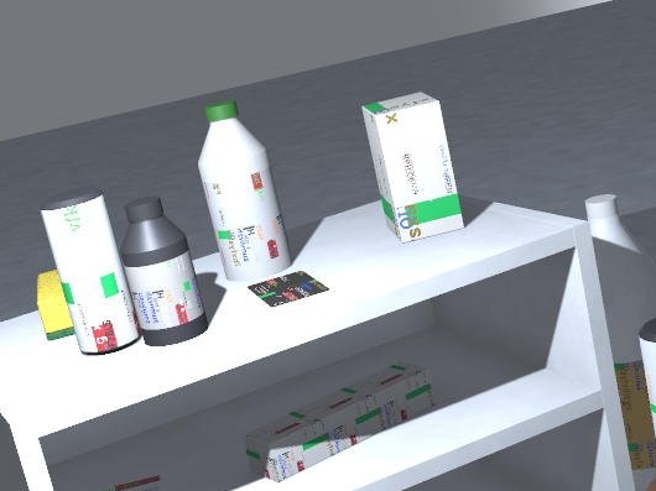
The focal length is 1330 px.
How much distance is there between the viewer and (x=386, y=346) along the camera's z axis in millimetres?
1452

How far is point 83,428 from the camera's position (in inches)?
52.52

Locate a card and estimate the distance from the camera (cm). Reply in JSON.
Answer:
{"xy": [287, 288], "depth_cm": 117.9}

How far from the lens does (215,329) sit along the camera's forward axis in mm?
1109

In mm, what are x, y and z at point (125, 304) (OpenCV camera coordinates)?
(-169, 49, 1108)

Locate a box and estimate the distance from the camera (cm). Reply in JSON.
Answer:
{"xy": [412, 166], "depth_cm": 123.0}

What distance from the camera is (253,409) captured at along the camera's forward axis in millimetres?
1353

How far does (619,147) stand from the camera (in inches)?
114.81

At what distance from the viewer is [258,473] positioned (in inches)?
46.87

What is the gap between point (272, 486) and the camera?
3.806 feet

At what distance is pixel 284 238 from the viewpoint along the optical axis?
124.7cm

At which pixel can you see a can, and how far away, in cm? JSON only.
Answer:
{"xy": [90, 271], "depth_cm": 108.7}
